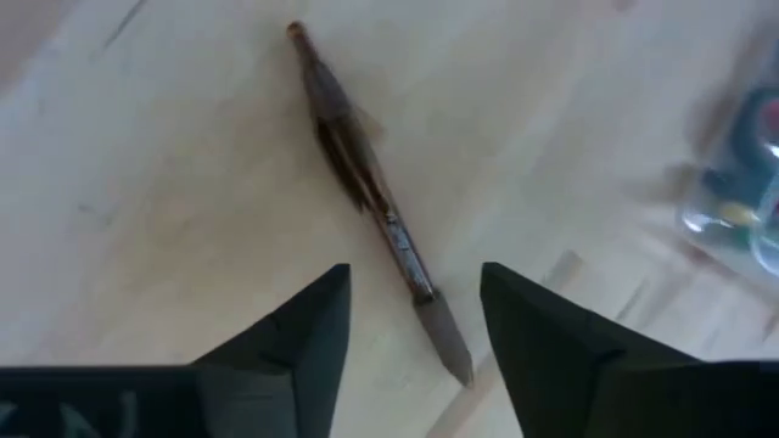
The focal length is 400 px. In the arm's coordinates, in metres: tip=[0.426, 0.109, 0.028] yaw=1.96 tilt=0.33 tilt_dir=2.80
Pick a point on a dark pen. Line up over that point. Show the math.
Dark pen: pixel (342, 138)
Spot straight below the gripper: (395, 259)
Error right in the picture ≈ -0.018 m
Error up in the picture ≈ 0.042 m
Picture right, in the arm's axes = (cos(yaw), sin(yaw)) = (cos(1.96), sin(1.96)) = (-0.379, 0.925)
Picture up, in the arm's axes = (-sin(yaw), cos(yaw)) = (-0.925, -0.379)
Move = error right × picture right + error up × picture up = -0.018 × (-0.379, 0.925) + 0.042 × (-0.925, -0.379) = (-0.032, -0.033) m
Target = tip + move = (0.426, 0.109) + (-0.032, -0.033) = (0.394, 0.076) m
Length of the move = √((-0.032)² + (-0.033)²) = 0.046 m
Lined up to begin with (within 0.02 m)? 0.046 ≥ 0.02, so no
